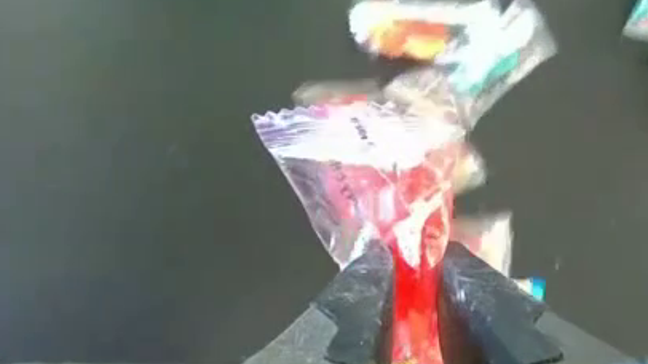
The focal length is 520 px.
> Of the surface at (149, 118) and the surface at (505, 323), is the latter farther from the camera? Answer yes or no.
No.
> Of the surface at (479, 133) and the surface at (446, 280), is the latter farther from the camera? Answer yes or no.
No.
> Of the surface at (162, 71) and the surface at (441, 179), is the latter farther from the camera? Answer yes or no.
No.
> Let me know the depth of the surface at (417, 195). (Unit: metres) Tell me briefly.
Estimated at 0.101 meters.
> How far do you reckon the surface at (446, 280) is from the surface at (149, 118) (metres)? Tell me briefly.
Just about 0.181 meters.
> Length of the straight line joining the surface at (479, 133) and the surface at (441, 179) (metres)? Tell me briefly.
The distance is about 0.181 meters.
